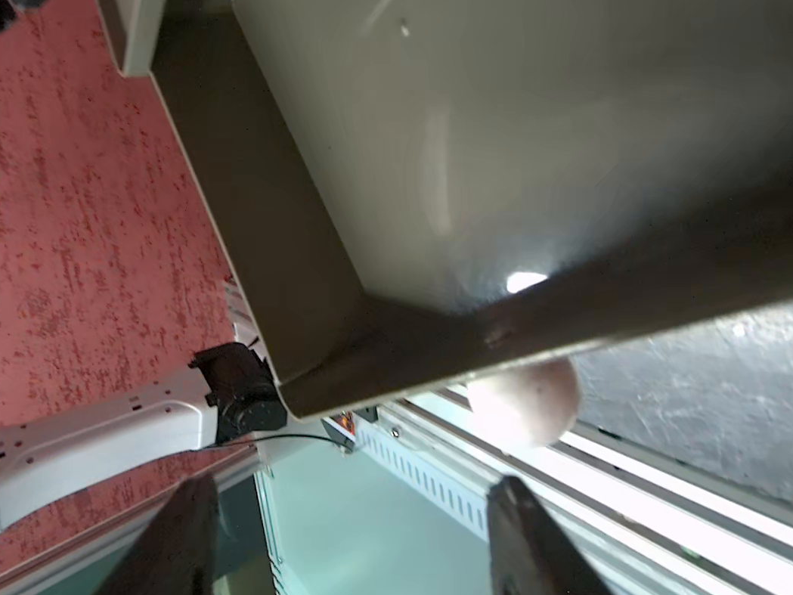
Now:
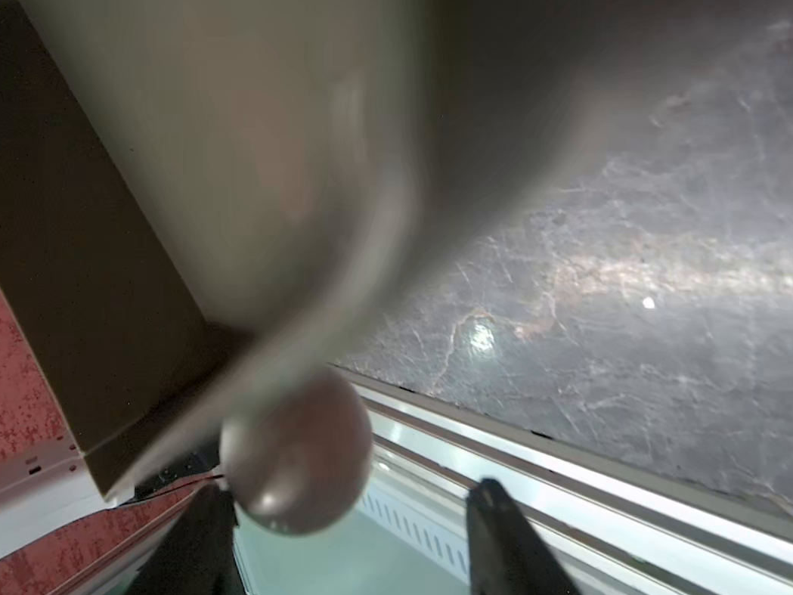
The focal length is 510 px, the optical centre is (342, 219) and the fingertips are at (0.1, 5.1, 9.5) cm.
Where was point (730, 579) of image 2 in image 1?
[778, 576]
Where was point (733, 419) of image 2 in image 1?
out of view
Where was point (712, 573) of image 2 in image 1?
[761, 569]
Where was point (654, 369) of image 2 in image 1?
[735, 387]
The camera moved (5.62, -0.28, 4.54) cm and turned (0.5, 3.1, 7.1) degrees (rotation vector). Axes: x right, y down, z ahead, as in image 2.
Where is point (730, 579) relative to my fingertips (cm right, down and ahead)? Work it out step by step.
Same point in image 1: (778, 576)
Lens distortion: small
Corrected for the turn = (778, 576) rotated by (-0.5, -3.1, -7.1) degrees = (773, 513)
Shift in y = 513 − 579 = -66 px
Pixels from centre = 513 − 219 = 294 px
Depth = (focal length × move down − pixels from centre × move ahead) ÷ shift = (510 × (-0.28) − 294 × 4.54) ÷ (-66) = (-142.8 − 1334.76) ÷ (-66) = -1477.56 ÷ (-66) = 22.4 cm
Right of the camera ≈ 17.1 cm
Down from the camera ≈ 14.9 cm
Offset = (right, down, depth) − fingertips = (17.1, 14.9, 22.4) − (0.1, 5.1, 9.5) = (17.0, 9.8, 12.9) cm
If I closed now, would that point be between the fingertips? no
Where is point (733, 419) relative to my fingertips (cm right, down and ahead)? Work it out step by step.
Same point in image 1: out of view, so can't triangulate
Depth by eye ≈ 19.8 cm
Right of the camera ≈ 15.2 cm
Down from the camera ≈ 7.3 cm
Offset = (right, down, depth) − fingertips = (15.2, 7.3, 19.8) − (0.1, 5.1, 9.5) = (15.1, 2.2, 10.3) cm
If I closed now, would that point be between the fingertips? no
